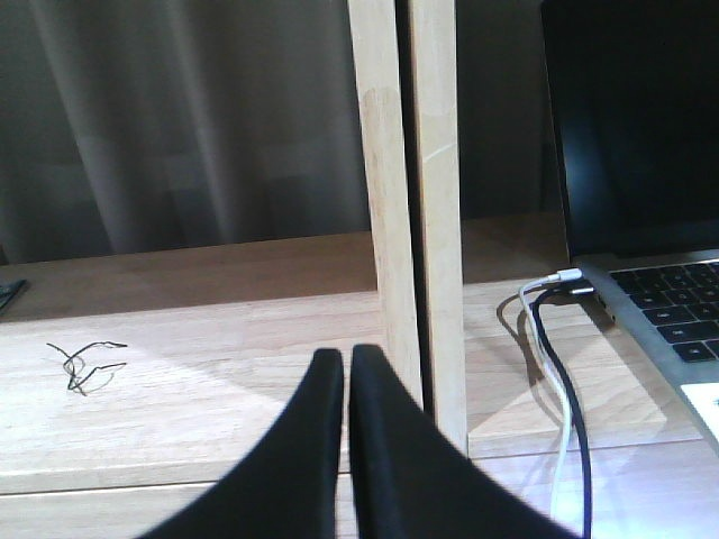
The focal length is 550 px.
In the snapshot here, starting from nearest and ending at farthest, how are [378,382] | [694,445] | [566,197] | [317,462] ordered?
[317,462] < [378,382] < [694,445] < [566,197]

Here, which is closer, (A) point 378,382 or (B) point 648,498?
(A) point 378,382

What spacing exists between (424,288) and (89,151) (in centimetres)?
47.0

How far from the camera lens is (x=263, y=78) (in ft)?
2.021

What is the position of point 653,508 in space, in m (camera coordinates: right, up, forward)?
(0.191, -0.164, 0.347)

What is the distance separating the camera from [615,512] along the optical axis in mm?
348

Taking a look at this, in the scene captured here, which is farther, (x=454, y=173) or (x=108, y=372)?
(x=108, y=372)

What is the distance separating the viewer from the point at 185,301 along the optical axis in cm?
50.0

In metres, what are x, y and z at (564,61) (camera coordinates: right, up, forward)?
(0.180, 0.152, 0.459)

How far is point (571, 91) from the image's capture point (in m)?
0.459

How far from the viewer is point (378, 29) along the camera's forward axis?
0.223 meters

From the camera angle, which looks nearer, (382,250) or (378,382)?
(378,382)

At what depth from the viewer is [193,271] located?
21.85 inches

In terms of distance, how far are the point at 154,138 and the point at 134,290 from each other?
199 mm

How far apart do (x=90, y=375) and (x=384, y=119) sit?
293 millimetres

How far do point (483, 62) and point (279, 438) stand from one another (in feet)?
1.854

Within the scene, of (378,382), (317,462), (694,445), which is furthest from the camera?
(694,445)

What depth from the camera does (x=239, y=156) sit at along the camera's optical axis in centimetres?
65.0

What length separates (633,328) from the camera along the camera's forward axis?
0.370 metres

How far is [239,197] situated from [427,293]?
43.1 cm

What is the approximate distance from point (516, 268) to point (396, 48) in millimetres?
305

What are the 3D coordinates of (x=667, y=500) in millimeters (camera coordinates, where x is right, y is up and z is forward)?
(199, -157, 344)

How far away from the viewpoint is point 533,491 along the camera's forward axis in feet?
1.110
